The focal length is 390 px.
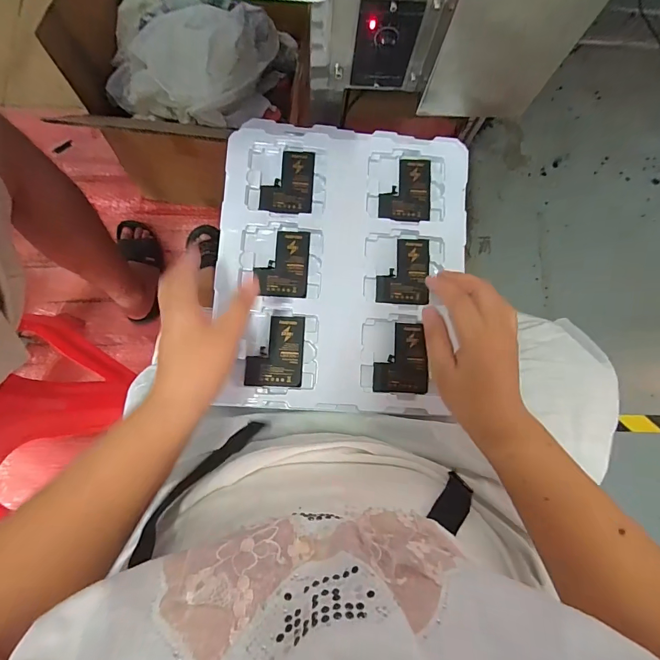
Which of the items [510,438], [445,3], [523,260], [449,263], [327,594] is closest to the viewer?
[327,594]

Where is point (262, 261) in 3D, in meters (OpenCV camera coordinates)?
(-0.076, -0.077, 0.437)

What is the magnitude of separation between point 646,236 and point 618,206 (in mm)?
115

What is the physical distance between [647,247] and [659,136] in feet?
1.093

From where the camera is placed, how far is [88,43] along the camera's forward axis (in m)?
0.667

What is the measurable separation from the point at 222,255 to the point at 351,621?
1.197 feet

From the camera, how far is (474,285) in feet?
1.051

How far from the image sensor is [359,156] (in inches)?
17.83

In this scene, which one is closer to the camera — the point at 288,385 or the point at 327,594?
the point at 327,594

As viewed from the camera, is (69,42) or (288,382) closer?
(288,382)

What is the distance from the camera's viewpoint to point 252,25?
0.686 metres

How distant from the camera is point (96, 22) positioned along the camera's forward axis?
26.71 inches

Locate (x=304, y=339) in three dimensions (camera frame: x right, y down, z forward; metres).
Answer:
(-0.028, 0.011, 0.427)

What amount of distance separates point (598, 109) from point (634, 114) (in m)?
0.093

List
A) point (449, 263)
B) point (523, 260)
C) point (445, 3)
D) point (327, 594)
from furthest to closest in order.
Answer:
1. point (523, 260)
2. point (449, 263)
3. point (445, 3)
4. point (327, 594)

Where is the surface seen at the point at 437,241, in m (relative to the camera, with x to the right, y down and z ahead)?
(0.125, -0.102, 0.448)

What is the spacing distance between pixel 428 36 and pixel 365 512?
1.404ft

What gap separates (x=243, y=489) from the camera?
0.294 meters

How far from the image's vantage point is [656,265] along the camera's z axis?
1084 millimetres

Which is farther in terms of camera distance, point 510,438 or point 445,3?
point 445,3

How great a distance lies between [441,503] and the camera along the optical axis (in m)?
0.295

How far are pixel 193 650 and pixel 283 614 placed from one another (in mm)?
40

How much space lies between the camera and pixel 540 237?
3.490 feet
